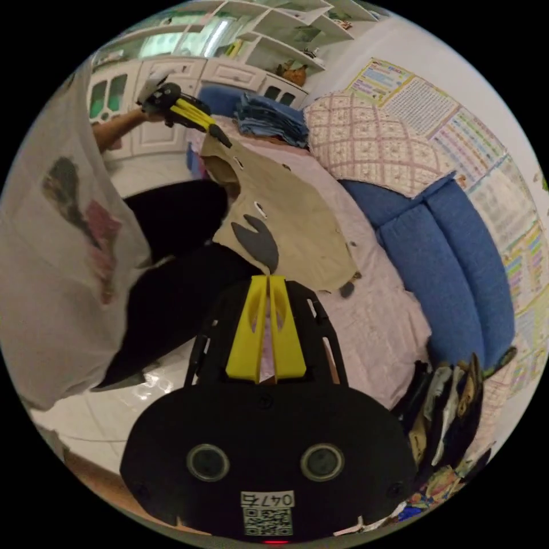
Query: How much is the distance from the surface at 278,147 to the surface at 403,381?
Result: 1408 mm.
Query: Say how far the surface at 371,380 is from the surface at 166,154.
Result: 2407 mm.
Query: Compute the depth of the surface at 358,229 in camera coordinates.
Result: 752 mm.
Query: The surface at 278,147 or the surface at 209,295, which one's closer?
Result: The surface at 209,295.
Query: distance the surface at 197,414 and the surface at 358,229
Result: 896 mm.
